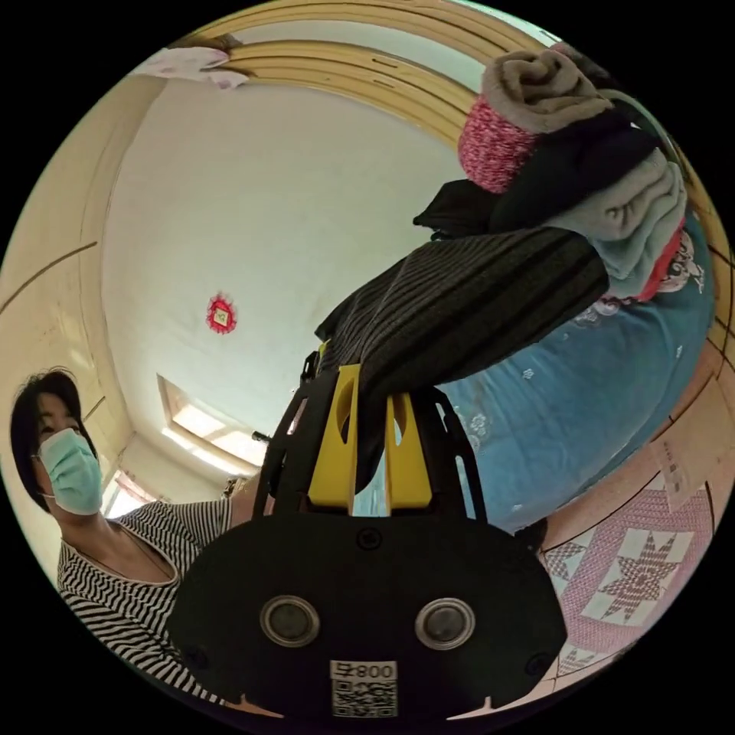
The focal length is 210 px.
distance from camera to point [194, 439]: 2.30 meters
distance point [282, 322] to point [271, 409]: 0.91 meters
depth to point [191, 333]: 1.30 meters
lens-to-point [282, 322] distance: 1.29 meters
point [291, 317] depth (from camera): 1.27 meters
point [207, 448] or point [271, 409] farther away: point [207, 448]
